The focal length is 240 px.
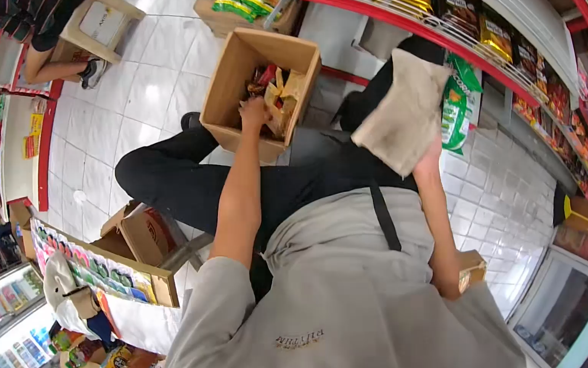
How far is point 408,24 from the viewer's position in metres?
0.432

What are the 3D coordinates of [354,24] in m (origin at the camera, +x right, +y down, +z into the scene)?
(0.238, -0.622, 0.747)

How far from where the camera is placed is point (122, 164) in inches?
19.23

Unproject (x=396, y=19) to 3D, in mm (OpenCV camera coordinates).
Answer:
(252, -401, 430)

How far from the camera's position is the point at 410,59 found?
36.1 centimetres

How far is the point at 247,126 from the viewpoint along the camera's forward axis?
0.577m

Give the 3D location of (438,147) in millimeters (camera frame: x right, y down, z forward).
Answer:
(292, -71, 406)

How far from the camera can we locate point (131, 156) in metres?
0.512

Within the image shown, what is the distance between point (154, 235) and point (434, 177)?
1048 millimetres

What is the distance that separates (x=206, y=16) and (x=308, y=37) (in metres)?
0.425

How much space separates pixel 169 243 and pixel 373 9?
3.792 ft

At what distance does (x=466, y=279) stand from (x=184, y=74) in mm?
1771

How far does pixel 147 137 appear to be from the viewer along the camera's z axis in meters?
1.044

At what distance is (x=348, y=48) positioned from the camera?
0.787 meters

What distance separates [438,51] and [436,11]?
0.580 ft

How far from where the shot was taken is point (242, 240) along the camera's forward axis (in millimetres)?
370

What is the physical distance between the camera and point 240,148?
51.1 centimetres

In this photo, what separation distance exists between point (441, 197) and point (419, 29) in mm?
420
